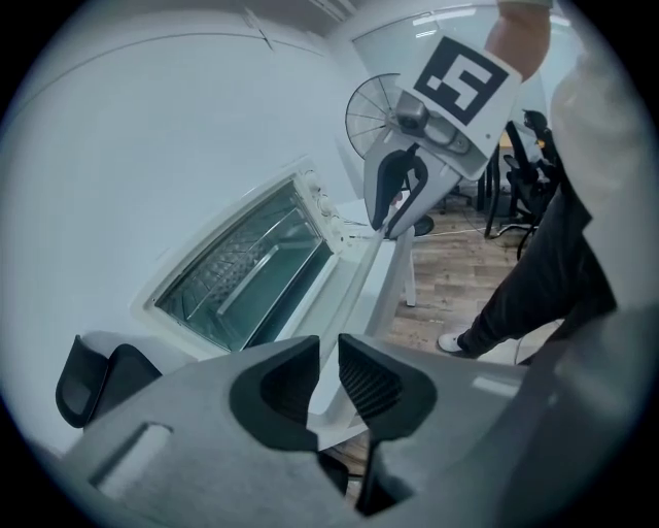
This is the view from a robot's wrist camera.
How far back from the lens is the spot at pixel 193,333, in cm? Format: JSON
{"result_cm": 17}
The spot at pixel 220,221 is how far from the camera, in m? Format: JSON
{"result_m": 0.20}
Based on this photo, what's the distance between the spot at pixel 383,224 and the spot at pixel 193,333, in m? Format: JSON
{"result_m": 0.31}
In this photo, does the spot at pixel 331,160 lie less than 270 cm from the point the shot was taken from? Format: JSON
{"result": true}
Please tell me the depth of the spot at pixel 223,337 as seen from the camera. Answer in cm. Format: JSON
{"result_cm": 26}
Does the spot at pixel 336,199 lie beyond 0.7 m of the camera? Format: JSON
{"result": true}
